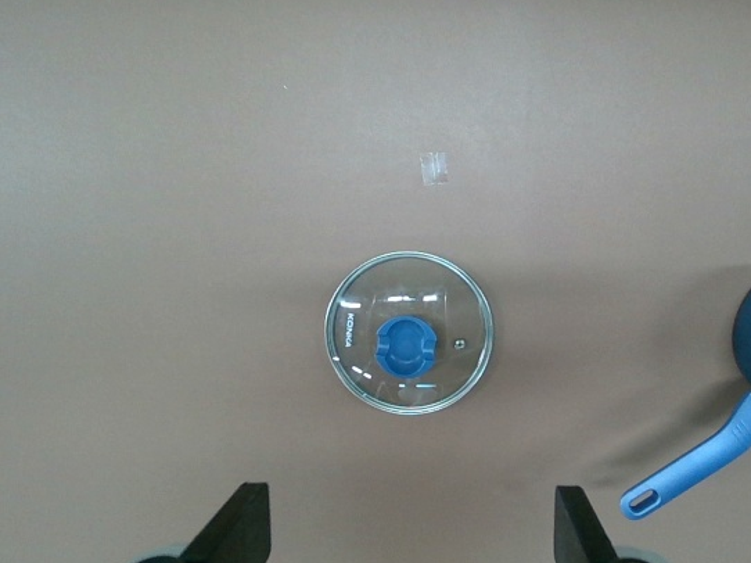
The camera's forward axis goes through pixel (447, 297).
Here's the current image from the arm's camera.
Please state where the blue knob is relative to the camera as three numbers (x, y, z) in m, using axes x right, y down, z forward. -0.037, 0.040, 0.502
